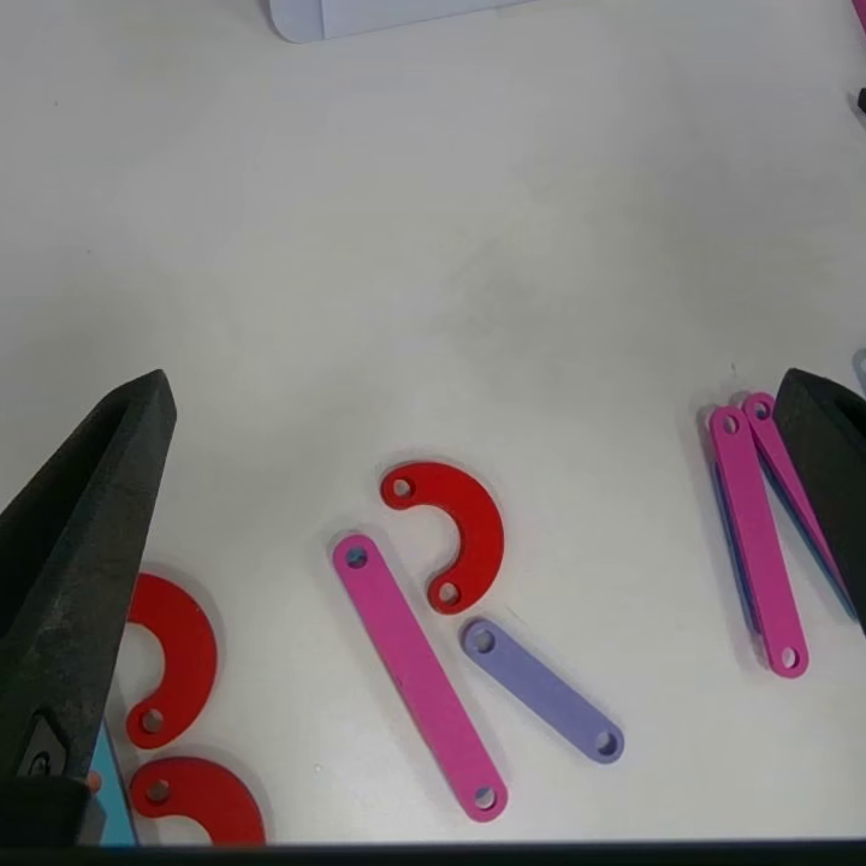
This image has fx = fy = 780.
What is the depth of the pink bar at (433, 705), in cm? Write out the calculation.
Real size ≈ 13.2 cm
Edges: (344, 538), (493, 818)
Size in the image = √((493 - 344)² + (818 - 538)²) = 317 px
Distance from the camera = focal length · real size / size in the image = 780 · 13.2 / 317 = 32.5 cm
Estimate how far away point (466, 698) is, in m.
0.337
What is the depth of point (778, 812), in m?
0.353
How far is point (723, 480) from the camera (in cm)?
37.1
